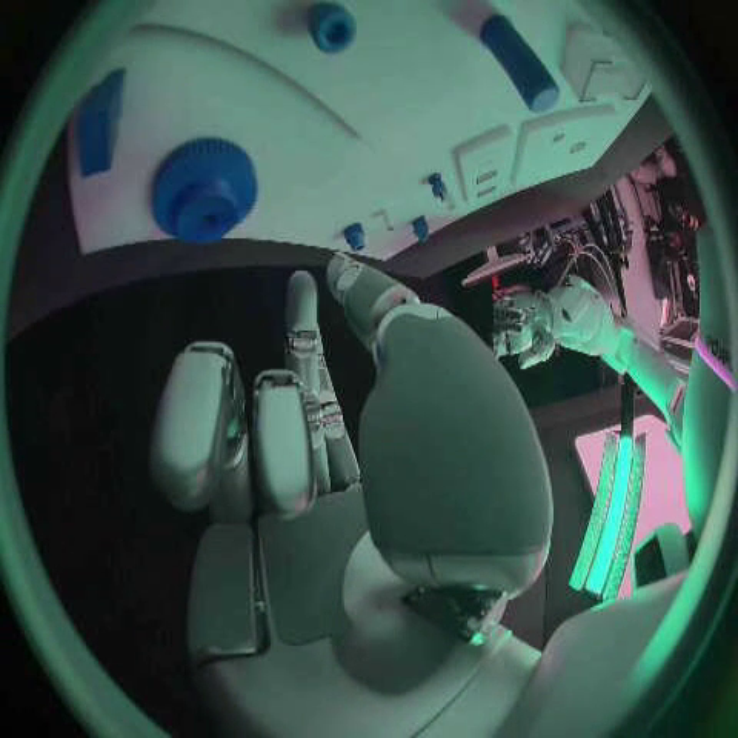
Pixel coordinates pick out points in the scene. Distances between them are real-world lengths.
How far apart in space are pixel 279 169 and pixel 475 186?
200 millimetres

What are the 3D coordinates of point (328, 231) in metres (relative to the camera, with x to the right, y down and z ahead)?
(-0.036, -0.113, 0.193)

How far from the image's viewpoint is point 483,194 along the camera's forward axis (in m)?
0.192

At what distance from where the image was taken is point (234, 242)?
0.139 metres

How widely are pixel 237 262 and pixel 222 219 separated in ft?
0.293

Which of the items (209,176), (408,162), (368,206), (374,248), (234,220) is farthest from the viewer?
(374,248)

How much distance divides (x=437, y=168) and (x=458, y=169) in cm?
2.3

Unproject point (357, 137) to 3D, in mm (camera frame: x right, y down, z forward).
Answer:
(-4, -111, 95)

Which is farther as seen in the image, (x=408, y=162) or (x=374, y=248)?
(x=374, y=248)

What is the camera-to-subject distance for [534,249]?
3.623 feet

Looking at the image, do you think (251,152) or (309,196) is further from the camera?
(309,196)

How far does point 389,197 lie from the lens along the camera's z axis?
0.572 feet

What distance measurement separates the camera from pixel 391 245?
30.0 centimetres

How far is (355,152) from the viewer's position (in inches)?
4.26

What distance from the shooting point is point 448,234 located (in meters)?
0.336

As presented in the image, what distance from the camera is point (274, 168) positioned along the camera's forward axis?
0.094 meters

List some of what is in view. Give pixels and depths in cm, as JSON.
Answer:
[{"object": "gear", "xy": [202, 189], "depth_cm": 6.6}]
